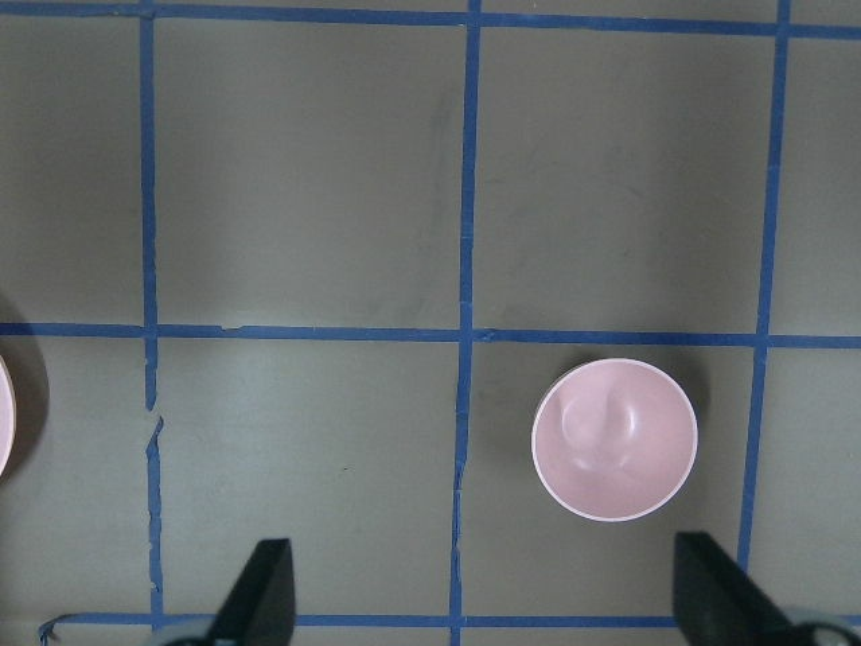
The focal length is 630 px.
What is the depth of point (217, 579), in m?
0.503
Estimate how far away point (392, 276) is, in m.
0.479
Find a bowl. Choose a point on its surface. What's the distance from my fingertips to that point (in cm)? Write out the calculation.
Where the fingertips would meet: at (479, 550), depth ≈ 16.0 cm
Bowl: at (615, 438), depth ≈ 49.6 cm
Ahead = object depth - fingertip depth = 49.6 - 16.0 = 33.6 cm
Right of the fingertips ≈ 13.3 cm
Down from the fingertips ≈ 3.2 cm
Distance = sqrt(ahead^2 + right^2 + down^2) = sqrt(33.6^2 + 13.3^2 + 3.2^2) = 36.3 cm
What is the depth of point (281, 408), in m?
0.488
